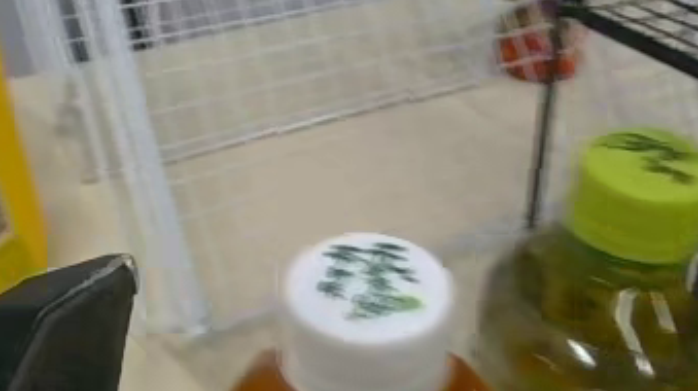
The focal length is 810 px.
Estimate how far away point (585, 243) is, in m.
0.182
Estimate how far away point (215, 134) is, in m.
0.487
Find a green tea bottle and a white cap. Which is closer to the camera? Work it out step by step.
Green tea bottle: pixel (594, 326), depth ≈ 18.7 cm
White cap: pixel (369, 299), depth ≈ 13.1 cm
Depths: 13.1 < 18.7
Closer to the camera: white cap
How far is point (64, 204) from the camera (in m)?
0.425
